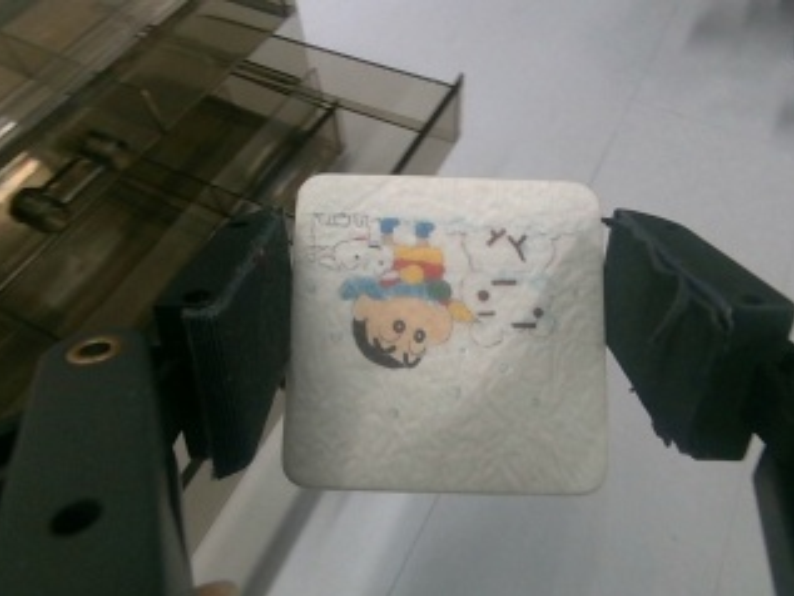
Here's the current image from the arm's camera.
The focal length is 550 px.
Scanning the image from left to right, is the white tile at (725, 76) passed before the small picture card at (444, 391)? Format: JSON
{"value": "no"}
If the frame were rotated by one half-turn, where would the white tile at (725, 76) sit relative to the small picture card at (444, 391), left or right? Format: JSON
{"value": "left"}
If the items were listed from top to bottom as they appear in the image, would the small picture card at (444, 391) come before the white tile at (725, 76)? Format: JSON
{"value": "no"}
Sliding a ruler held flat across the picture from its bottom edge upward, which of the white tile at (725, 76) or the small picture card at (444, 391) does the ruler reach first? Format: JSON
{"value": "the small picture card"}
